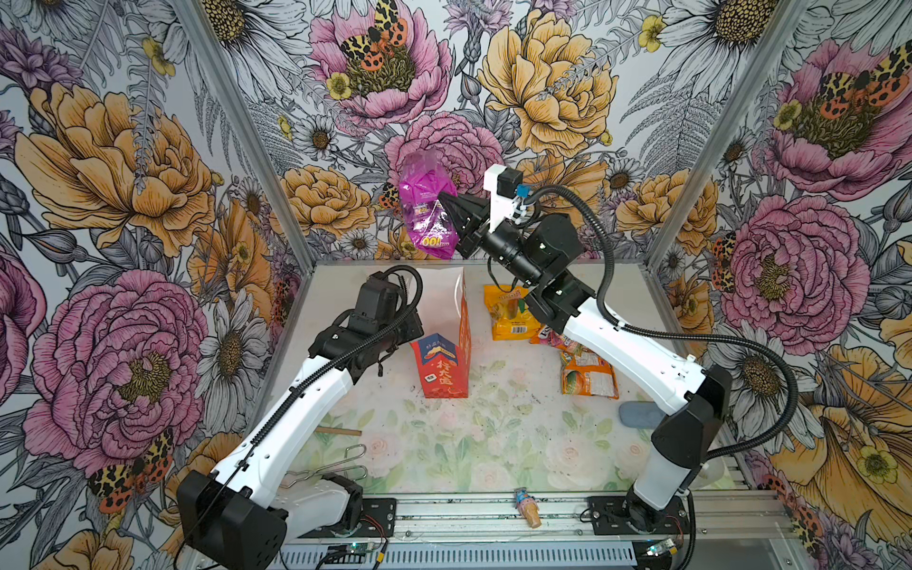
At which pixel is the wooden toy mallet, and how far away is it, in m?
(320, 429), 0.874 m
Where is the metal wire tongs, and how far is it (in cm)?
(319, 470), 81.4 cm
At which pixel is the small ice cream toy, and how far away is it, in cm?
(528, 507), 74.4 cm
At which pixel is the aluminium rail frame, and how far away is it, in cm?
(546, 531), 74.8 cm
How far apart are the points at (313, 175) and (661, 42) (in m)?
0.918
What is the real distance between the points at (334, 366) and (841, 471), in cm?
90.2
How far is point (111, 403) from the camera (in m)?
0.575
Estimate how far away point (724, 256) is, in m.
0.943
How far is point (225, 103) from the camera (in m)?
0.833
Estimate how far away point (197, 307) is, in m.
0.760
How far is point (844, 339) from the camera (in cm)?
64.7
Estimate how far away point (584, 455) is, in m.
0.841
